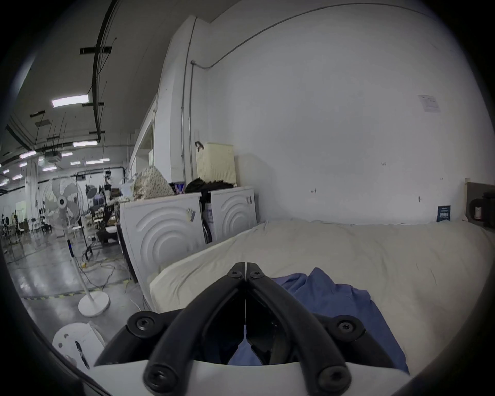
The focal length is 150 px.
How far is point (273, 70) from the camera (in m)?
1.25
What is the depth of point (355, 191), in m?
0.99
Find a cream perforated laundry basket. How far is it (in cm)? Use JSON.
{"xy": [215, 158], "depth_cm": 144.8}
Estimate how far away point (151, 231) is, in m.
0.73
